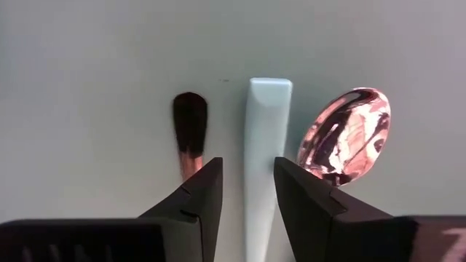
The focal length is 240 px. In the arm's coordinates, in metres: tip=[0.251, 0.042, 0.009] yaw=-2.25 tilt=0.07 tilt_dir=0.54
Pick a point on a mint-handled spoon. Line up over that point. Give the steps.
Mint-handled spoon: at (267, 138)
Going straight down, the gripper lands at: (254, 165)
Gap right in the picture ≈ 0.005 m
Gap up in the picture ≈ 0.014 m
Picture right, in the arm's axes = (cos(yaw), sin(yaw)) = (cos(-2.25), sin(-2.25)) = (-0.628, -0.778)
Picture up, in the arm's axes = (-sin(yaw), cos(yaw)) = (0.778, -0.628)
Move = gap right · picture right + gap up · picture up = 0.005 · (-0.628, -0.778) + 0.014 · (0.778, -0.628) = (0.008, -0.013) m
Target = tip + move = (0.251, 0.042) + (0.008, -0.013) = (0.259, 0.029) m
Distance to move = √(0.008² + (-0.013)²) = 0.015 m
Lined up already (within 0.02 m)? 0.015 < 0.02, so yes
